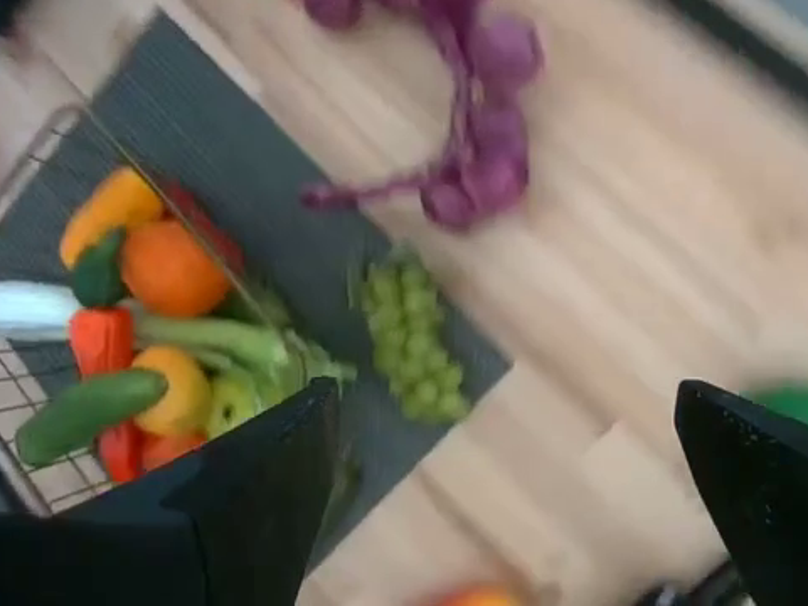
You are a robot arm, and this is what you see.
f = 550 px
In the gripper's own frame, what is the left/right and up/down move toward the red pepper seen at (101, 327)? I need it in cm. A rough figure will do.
Shift 26 cm left and 9 cm down.
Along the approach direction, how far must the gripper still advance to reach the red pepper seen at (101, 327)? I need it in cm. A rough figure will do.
About 26 cm, forward only.
